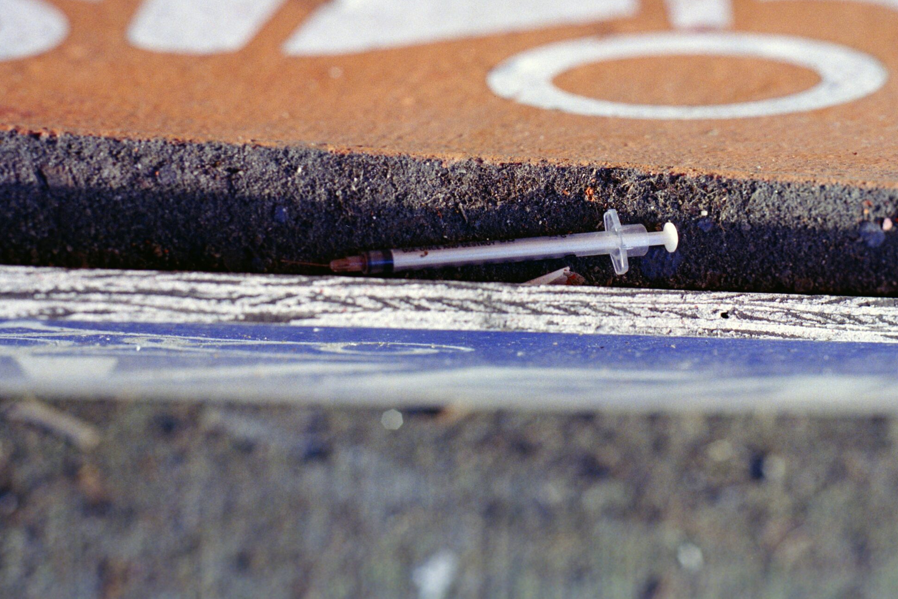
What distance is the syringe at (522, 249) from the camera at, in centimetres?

I'd estimate 34.4 centimetres.

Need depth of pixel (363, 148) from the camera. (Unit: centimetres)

35.9 centimetres.

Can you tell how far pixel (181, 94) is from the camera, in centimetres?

The depth is 36.7 centimetres.

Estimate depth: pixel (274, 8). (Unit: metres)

I'd estimate 0.346 metres.

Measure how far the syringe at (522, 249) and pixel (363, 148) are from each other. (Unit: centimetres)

Straight line: 6.7 centimetres.

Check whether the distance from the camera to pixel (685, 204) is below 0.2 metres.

No

